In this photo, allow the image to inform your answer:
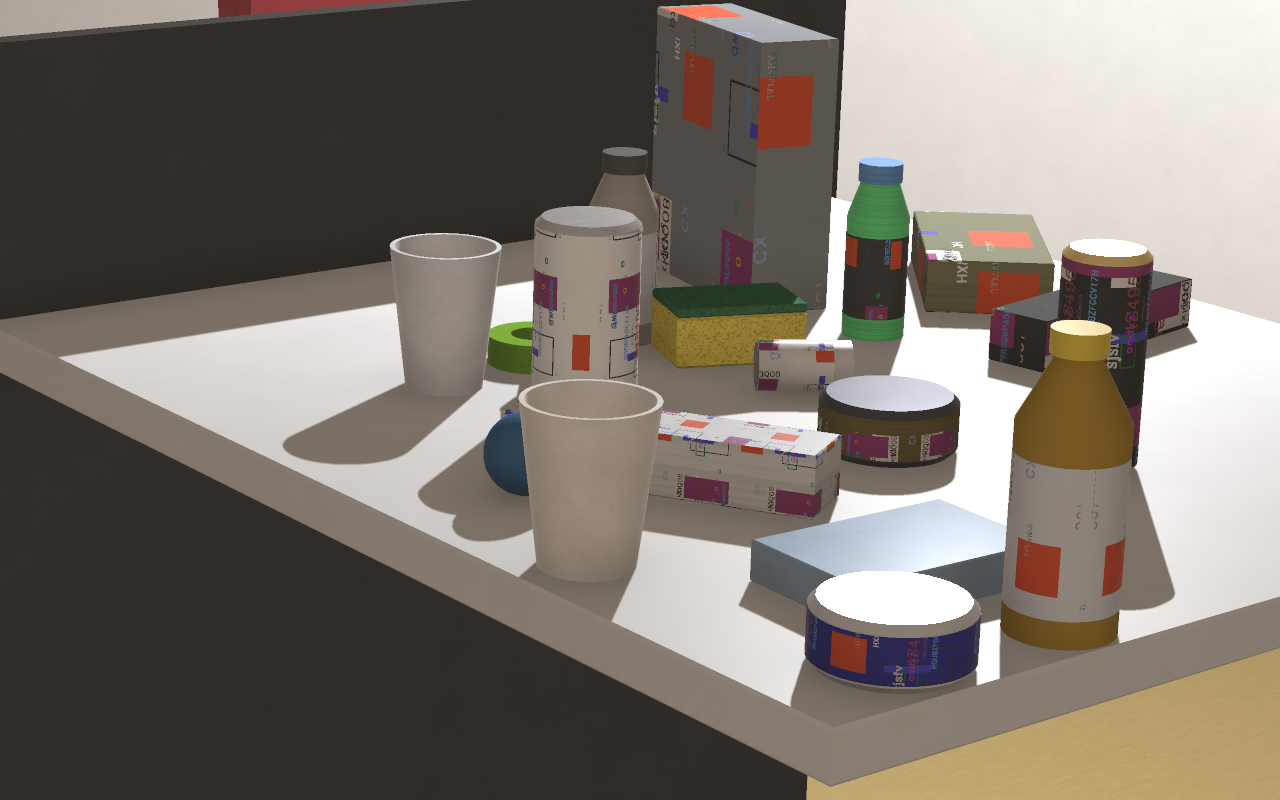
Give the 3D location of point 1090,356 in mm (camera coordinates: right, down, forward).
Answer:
(221, -21, 1491)

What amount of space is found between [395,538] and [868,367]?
446 mm

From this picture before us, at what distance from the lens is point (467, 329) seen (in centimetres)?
190.1

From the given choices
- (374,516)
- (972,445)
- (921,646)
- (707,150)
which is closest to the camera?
(921,646)

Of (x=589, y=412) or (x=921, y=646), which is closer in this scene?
(x=921, y=646)

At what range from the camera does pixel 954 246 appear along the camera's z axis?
2.184 metres

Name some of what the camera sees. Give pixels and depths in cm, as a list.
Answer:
- bottle (876, 254): 205.4 cm

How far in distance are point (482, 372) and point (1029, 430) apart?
0.519 m

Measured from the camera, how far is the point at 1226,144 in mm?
4741

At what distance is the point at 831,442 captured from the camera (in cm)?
171.7

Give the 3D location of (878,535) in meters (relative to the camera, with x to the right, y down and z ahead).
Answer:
(0.126, 0.072, 1.608)

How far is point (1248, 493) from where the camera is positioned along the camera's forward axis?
1.773 m

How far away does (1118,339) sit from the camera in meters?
1.766

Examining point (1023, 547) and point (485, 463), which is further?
point (485, 463)

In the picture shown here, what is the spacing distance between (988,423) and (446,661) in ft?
2.085

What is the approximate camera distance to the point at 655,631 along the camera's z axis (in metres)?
1.526

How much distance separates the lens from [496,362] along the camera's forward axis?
1.977 metres

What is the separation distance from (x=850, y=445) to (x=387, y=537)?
0.956 ft
